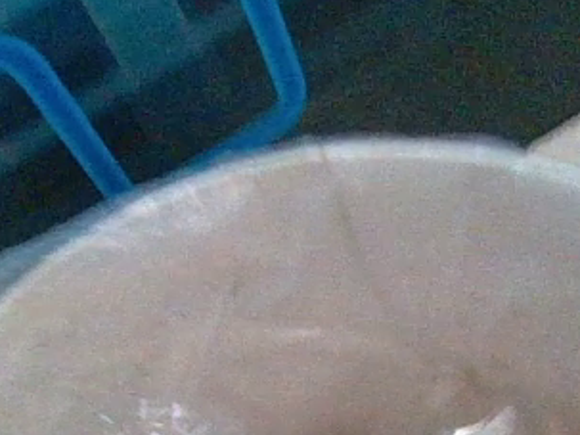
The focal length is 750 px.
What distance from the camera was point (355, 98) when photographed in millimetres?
464

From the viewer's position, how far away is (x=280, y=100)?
438 millimetres

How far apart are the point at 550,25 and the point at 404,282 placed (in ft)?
1.070

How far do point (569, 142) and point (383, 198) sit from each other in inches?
15.69

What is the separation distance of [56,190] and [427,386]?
23.3cm

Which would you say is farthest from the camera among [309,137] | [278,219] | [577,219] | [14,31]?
[309,137]

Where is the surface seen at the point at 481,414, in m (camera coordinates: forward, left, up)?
(0.259, -0.064, -0.067)

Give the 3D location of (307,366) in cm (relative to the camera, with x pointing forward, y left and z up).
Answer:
(27.7, -0.6, -5.5)

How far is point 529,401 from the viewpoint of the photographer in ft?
0.818

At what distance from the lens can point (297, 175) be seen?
0.215 meters

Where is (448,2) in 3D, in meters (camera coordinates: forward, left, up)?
(0.450, -0.089, 0.122)

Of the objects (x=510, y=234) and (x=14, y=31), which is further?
(x=14, y=31)

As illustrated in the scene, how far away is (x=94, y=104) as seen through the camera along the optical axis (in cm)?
38.1

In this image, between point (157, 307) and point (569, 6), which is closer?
point (157, 307)

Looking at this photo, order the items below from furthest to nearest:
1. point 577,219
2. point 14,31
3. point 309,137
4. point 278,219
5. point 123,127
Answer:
point 309,137 > point 123,127 > point 14,31 > point 278,219 > point 577,219

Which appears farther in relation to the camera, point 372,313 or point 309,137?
point 309,137

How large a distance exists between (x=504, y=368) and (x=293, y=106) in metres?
0.238

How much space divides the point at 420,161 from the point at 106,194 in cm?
25.9

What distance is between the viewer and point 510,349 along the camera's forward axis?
24.0cm

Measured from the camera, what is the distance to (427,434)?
264 millimetres

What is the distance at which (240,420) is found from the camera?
28.4cm

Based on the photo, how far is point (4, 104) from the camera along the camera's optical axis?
0.356 m

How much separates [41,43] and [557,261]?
0.253 metres
